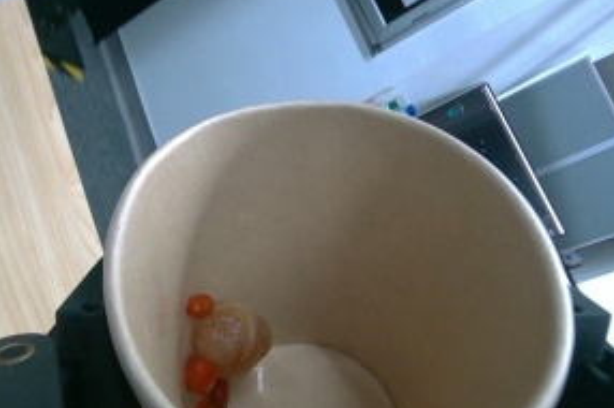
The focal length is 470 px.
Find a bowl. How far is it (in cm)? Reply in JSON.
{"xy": [314, 211], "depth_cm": 11.8}
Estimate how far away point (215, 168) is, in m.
0.096
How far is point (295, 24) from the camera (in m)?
1.516
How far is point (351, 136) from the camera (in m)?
0.100
